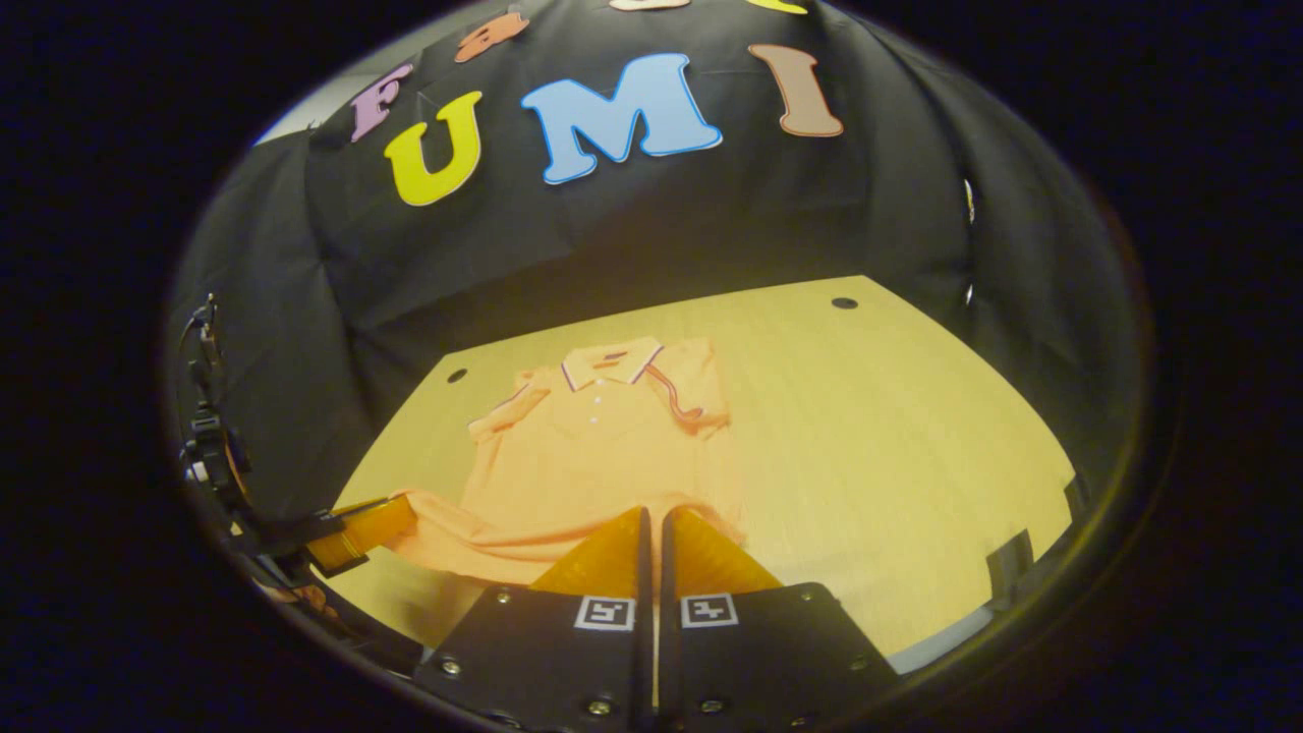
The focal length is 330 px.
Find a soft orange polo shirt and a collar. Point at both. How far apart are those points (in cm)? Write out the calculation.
Soft orange polo shirt: at (604, 441), depth: about 39.2 cm
Collar: at (626, 357), depth: about 53.7 cm
Gap across the image: about 12.6 cm
Depth gap = 53.7 - 39.2 = 14.5 cm
Straight-line distance = sqrt(gap across the image^2 + depth gap^2) = sqrt(12.6^2 + 14.5^2) = 19.2 cm
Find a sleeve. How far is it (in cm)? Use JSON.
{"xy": [513, 408], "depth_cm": 45.5}
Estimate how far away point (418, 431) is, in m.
0.492
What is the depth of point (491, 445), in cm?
41.1
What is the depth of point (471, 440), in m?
0.436
